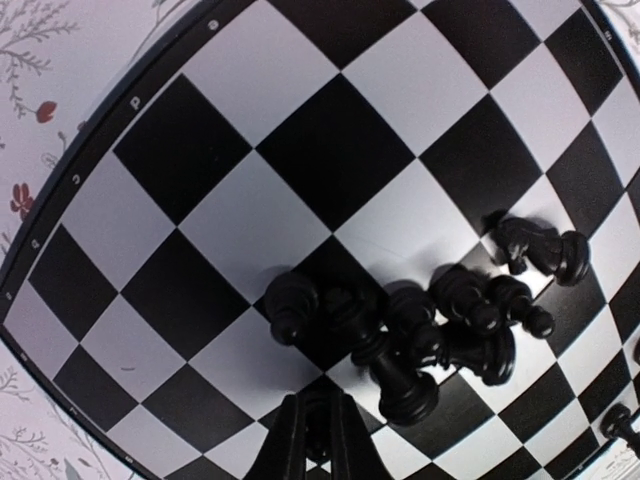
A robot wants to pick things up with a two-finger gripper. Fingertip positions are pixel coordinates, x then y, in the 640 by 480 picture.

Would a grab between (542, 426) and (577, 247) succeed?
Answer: No

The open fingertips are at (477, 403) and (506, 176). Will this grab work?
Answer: Yes

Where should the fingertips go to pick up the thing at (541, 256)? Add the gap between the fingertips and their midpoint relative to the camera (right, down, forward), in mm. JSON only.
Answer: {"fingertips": [[434, 248], [453, 405]], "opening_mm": 57, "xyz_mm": [39, 30, 94]}

